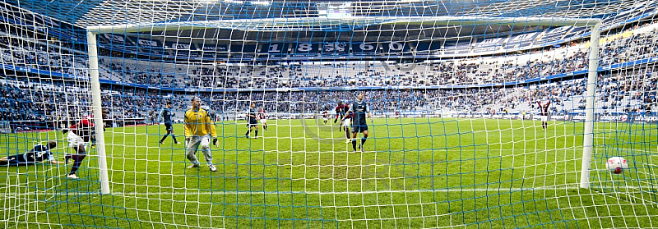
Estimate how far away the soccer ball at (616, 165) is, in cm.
557.8
